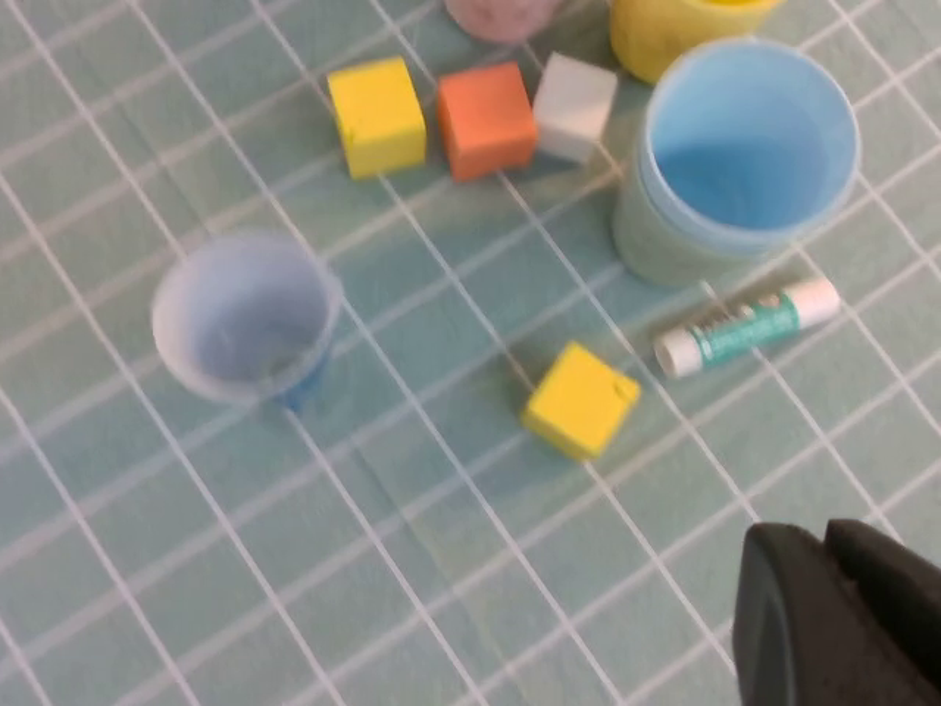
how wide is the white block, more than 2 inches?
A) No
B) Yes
A
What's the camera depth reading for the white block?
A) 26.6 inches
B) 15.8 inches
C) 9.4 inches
B
